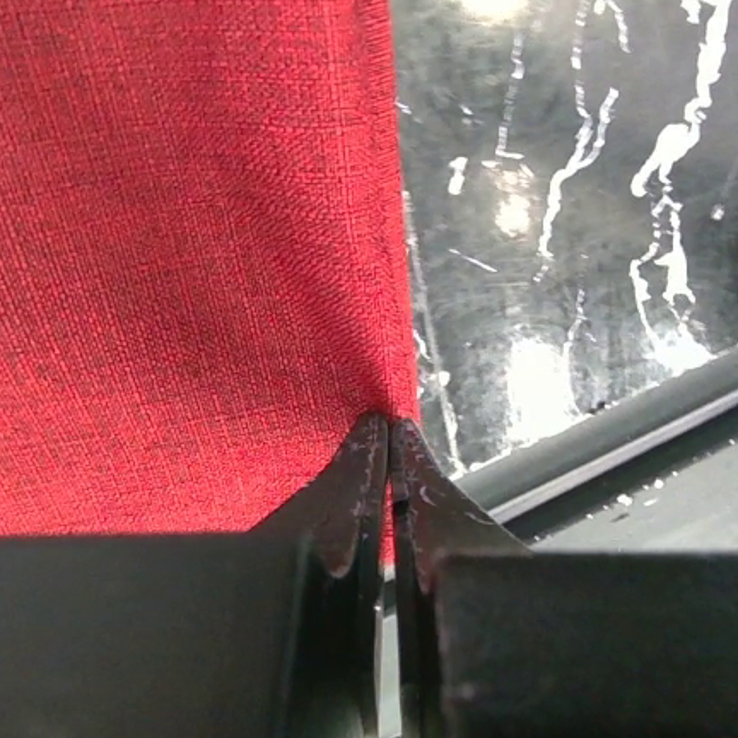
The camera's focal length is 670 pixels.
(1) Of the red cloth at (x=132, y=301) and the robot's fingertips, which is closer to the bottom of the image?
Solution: The robot's fingertips.
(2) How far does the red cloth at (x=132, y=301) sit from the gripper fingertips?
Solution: Approximately 6.1 cm.
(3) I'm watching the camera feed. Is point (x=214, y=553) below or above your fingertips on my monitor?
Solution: Below.
